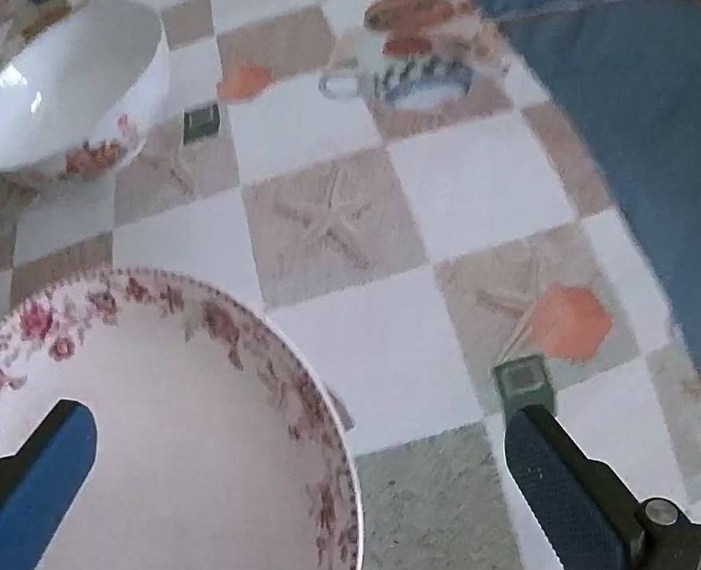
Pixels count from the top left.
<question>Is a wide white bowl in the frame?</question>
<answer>yes</answer>
